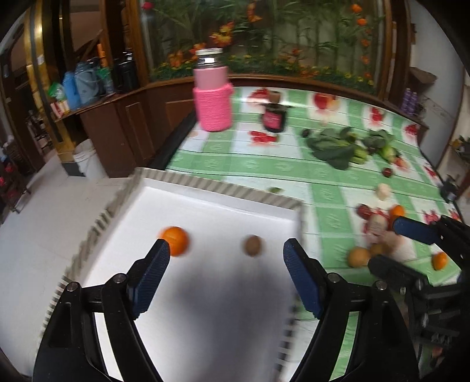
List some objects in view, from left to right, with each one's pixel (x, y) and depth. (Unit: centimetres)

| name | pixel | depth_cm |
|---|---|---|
| white bucket | [85, 155] | 125.5 |
| orange fruit | [177, 239] | 17.6 |
| pink thermos bottle | [212, 90] | 31.5 |
| white shallow box | [221, 309] | 14.5 |
| brown round nut | [253, 245] | 18.3 |
| dark glass jar | [273, 119] | 35.7 |
| brown round nut | [274, 97] | 32.6 |
| yellow-brown round fruit | [358, 257] | 15.4 |
| red date | [363, 211] | 20.5 |

